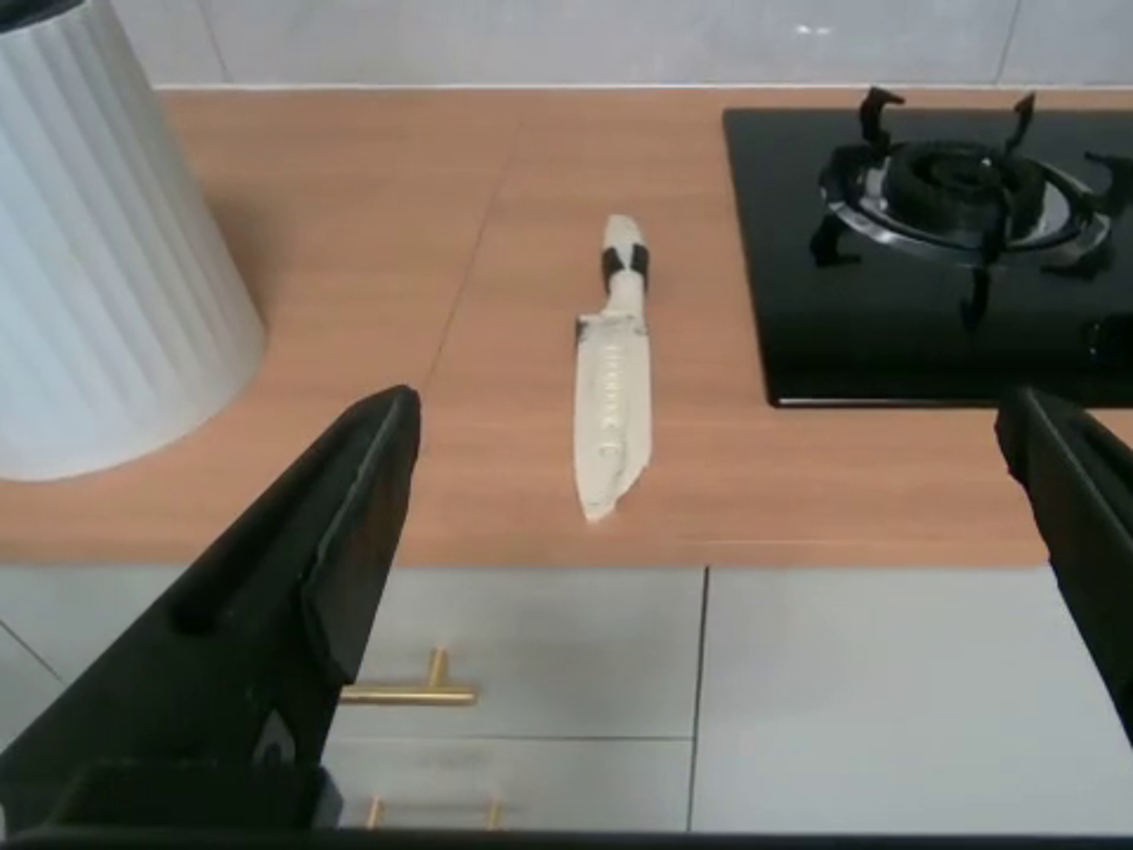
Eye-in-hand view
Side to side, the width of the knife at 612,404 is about 4 cm.
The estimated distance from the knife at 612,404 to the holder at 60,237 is 26 cm.
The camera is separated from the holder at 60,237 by 33 cm.
